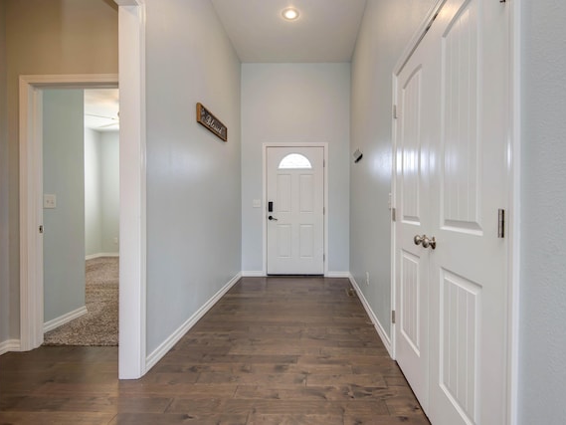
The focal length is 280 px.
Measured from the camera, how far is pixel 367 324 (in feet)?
7.92

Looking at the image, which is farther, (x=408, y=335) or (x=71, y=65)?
(x=71, y=65)

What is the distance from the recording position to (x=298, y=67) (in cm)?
413

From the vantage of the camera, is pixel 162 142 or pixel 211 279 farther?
pixel 211 279

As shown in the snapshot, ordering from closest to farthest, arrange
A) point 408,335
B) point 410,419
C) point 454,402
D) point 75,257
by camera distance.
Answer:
point 454,402 < point 410,419 < point 408,335 < point 75,257

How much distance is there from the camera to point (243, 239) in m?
4.28

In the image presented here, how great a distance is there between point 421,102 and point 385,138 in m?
0.64

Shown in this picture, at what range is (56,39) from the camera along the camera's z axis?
7.12 ft

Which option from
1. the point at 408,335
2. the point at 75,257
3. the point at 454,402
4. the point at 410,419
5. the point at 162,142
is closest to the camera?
the point at 454,402

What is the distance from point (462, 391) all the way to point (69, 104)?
3444mm

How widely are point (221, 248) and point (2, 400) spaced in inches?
80.4

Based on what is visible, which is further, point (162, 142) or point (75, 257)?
point (75, 257)

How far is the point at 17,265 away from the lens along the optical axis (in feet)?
6.93

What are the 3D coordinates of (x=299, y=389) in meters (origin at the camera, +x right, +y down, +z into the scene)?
(0.10, 0.99, 1.56)

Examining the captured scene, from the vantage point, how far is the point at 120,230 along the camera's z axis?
1.71 m

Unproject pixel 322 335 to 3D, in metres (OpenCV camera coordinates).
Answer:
(0.32, 0.99, 2.22)

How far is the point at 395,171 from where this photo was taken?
179 centimetres

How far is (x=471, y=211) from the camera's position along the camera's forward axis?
3.13 feet

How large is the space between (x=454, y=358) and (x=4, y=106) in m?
3.20

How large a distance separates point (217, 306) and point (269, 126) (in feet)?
8.59

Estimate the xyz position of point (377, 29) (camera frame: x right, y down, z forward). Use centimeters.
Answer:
(81, -156, 236)

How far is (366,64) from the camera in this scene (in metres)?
2.80

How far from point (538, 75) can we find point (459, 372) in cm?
102
